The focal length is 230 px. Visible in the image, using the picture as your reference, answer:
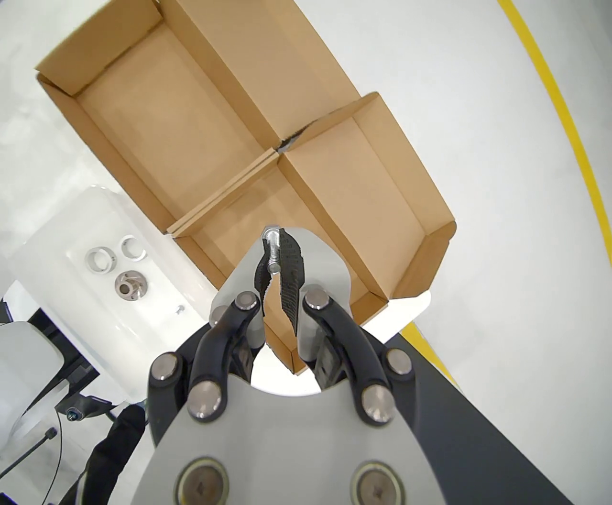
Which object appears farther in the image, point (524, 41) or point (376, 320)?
point (524, 41)

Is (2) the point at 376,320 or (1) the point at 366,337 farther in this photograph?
(2) the point at 376,320

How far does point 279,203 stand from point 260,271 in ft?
1.07

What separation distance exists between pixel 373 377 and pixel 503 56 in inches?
69.64

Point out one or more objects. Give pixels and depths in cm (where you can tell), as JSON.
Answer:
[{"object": "silver bolt", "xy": [273, 256]}, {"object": "tray", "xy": [57, 238], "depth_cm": 39.0}]

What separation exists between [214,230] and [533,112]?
1742 mm

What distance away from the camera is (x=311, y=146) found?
378 millimetres

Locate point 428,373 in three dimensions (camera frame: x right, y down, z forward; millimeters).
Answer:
(564, 547, 946)

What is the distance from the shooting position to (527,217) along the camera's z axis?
47.98 inches

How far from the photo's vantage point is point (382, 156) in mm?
467

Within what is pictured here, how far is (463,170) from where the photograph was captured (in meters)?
1.16

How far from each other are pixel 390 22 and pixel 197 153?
4.086 ft

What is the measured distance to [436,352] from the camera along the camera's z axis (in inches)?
53.23

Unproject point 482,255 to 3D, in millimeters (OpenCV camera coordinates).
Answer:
(1058, 64, 1250)

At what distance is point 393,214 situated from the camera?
1.489ft

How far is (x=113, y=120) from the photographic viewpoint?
37.1cm

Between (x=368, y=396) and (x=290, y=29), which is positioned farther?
(x=290, y=29)

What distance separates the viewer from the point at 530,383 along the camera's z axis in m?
1.46
